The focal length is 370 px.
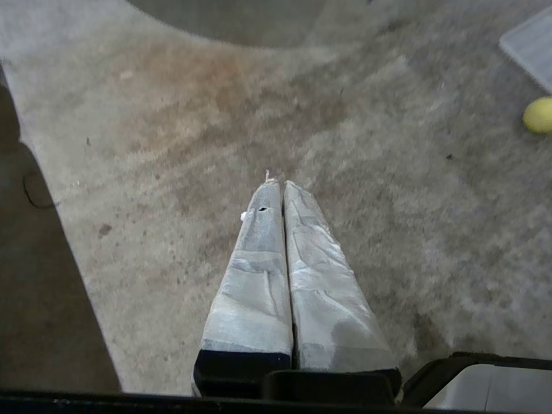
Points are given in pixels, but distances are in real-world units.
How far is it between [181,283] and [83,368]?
212mm

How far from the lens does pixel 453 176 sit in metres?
0.74

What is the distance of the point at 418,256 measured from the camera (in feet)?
2.26

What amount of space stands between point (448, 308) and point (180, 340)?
0.46 m

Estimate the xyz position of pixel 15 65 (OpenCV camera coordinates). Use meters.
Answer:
(-0.567, -0.310, 0.764)

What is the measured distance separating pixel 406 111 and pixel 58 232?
28.39 inches

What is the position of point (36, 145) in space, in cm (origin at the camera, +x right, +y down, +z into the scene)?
(-48.2, -12.3, 70.7)

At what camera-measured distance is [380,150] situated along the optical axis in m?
0.75

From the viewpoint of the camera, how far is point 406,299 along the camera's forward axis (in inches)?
26.12

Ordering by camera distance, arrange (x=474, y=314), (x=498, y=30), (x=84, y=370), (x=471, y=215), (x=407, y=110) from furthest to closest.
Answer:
(x=498, y=30)
(x=407, y=110)
(x=471, y=215)
(x=474, y=314)
(x=84, y=370)

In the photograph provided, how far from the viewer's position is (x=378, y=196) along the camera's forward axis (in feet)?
2.36

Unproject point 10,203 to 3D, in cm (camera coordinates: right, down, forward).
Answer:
(-50.9, -0.6, 66.7)

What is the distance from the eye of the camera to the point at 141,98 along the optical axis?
754 millimetres

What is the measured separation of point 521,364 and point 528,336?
0.31m

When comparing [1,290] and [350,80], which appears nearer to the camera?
[1,290]

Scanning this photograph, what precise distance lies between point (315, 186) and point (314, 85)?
0.750ft

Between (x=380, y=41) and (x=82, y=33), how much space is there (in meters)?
0.66

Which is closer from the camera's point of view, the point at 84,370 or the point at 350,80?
the point at 84,370

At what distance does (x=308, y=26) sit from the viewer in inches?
32.96

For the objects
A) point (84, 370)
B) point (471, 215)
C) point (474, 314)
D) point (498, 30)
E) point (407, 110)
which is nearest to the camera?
point (84, 370)

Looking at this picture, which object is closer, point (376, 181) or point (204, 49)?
point (376, 181)

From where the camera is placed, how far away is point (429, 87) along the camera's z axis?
2.638 ft

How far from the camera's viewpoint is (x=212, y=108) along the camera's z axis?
2.481 feet
